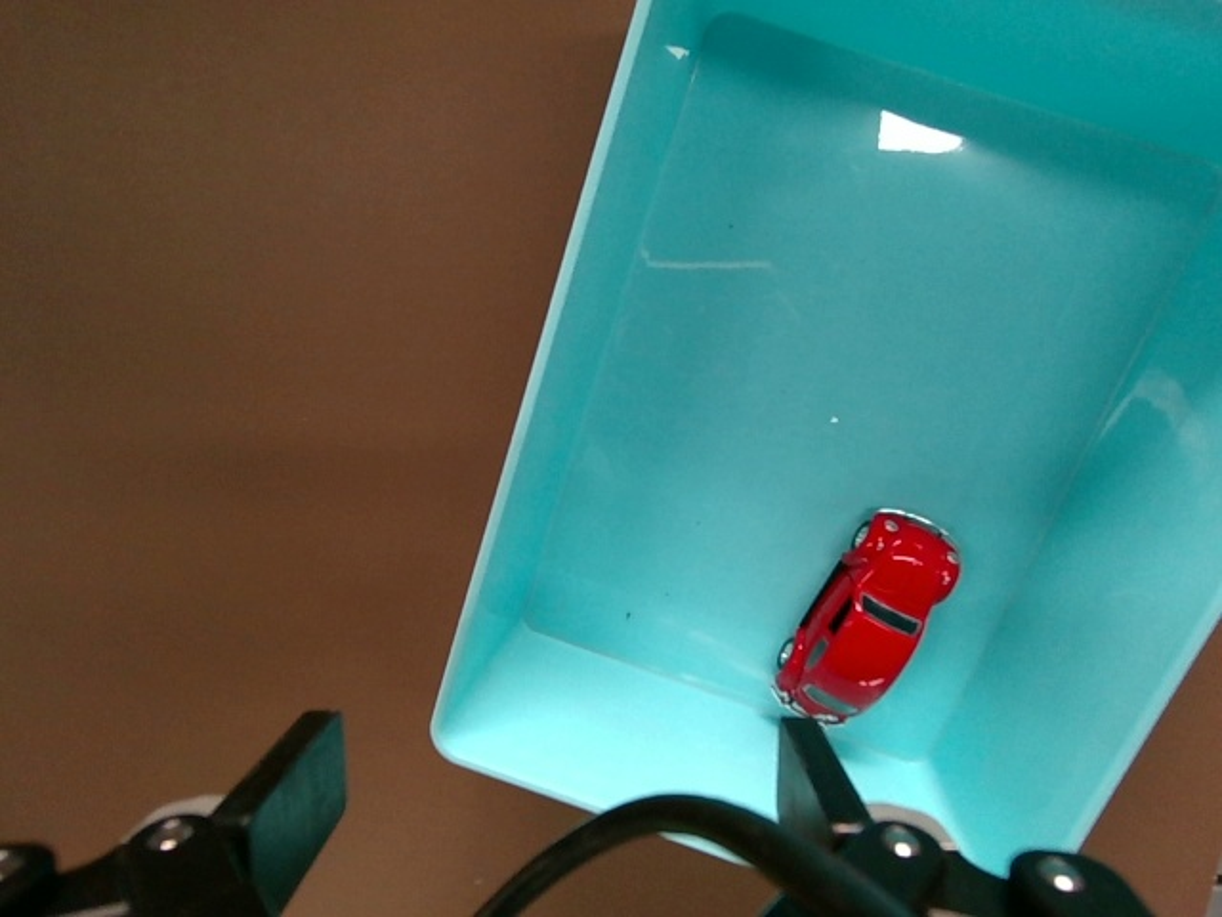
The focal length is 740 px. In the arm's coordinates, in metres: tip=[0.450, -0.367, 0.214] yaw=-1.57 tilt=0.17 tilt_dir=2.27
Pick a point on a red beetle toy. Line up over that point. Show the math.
Red beetle toy: pixel (854, 640)
Spot straight below the gripper: (641, 493)
Offset right in the image ≈ 0.097 m
Offset up in the image ≈ -0.057 m
Image right, in the arm's axes = (cos(yaw), sin(yaw)) = (cos(-1.57), sin(-1.57)) = (0.001, -1.000)
Image up, in the arm's axes = (-sin(yaw), cos(yaw)) = (1.000, 0.001)
Move = offset right × image right + offset up × image up = 0.097 × (0.001, -1.000) + (-0.057) × (1.000, 0.001) = (-0.057, -0.097) m
New position = tip + move = (0.450, -0.367) + (-0.057, -0.097) = (0.393, -0.464) m
Distance to move = √((-0.057)² + (-0.097)²) = 0.113 m
Lined up to begin with (within 0.02 m)? 0.113 ≥ 0.02, so no
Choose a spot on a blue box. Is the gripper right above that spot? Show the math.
Blue box: pixel (892, 258)
Spot straight below the gripper: (641, 493)
Offset right in the image ≈ 0.109 m
Offset up in the image ≈ 0.109 m
Image right, in the arm's axes = (cos(yaw), sin(yaw)) = (cos(-1.57), sin(-1.57)) = (0.001, -1.000)
Image up, in the arm's axes = (-sin(yaw), cos(yaw)) = (1.000, 0.001)
Move = offset right × image right + offset up × image up = 0.109 × (0.001, -1.000) + 0.109 × (1.000, 0.001) = (0.109, -0.109) m
New position = tip + move = (0.450, -0.367) + (0.109, -0.109) = (0.559, -0.476) m
Distance to move = √(0.109² + (-0.109)²) = 0.154 m
Lined up (within 0.02 m)? 0.154 ≥ 0.02, so no
